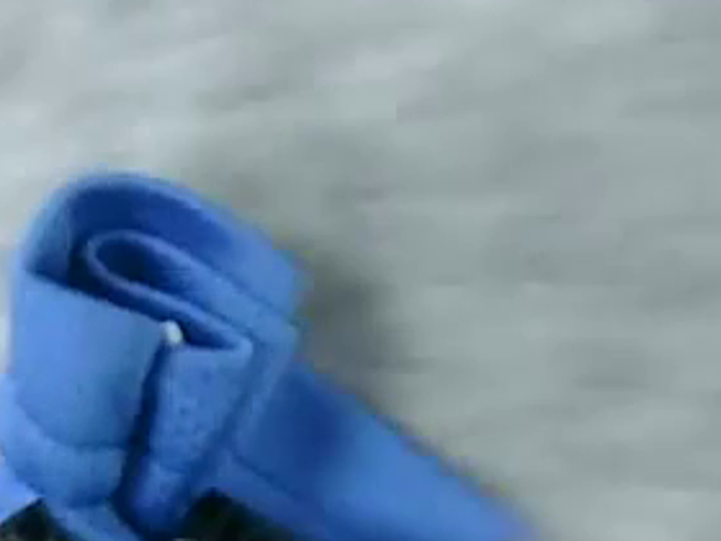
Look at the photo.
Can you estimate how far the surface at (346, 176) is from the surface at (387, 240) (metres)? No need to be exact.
Approx. 0.01 m.
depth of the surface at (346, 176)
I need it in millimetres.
Approx. 137 mm.
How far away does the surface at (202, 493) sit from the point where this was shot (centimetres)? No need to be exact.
Approx. 13 cm.
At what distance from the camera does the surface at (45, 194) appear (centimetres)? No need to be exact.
Approx. 13 cm.
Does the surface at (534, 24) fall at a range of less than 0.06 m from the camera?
Nope.
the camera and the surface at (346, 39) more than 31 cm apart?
Nope.
